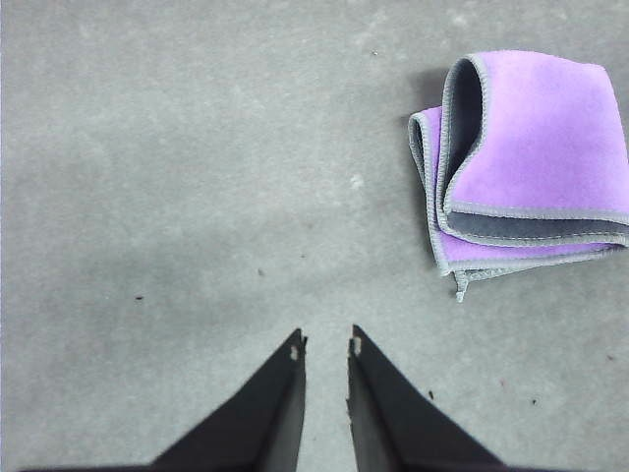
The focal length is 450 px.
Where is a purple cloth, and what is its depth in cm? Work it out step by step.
Pixel: (521, 154)
Edges: (497, 52), (544, 265)
Apparent size = sqrt((544 - 497)**2 + (265 - 52)**2) = 218 px
True size ~ 13.1 cm
Depth = focal length * true size / apparent size = 450 * 13.1 / 218 = 27.0 cm
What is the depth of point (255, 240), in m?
0.28
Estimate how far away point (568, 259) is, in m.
0.28
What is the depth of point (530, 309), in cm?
28.1
